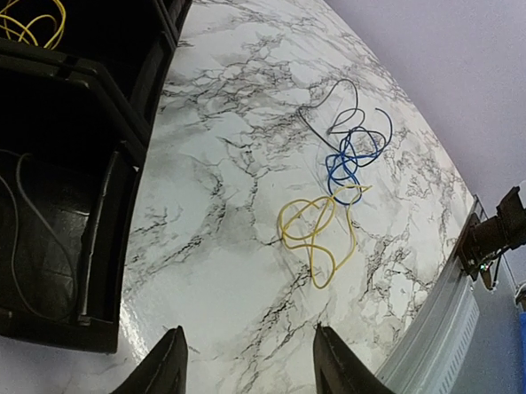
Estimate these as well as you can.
- how far left or right do the fingers have to go to be in line with the black compartment box at (51, 114)
No need to be exact. Don't use digits.
- Left by one hundred nine millimetres
- How much distance separates the camera from the black compartment box at (51, 114)? No need to be exact. Don't use digits.
- One hundred thirty-seven millimetres
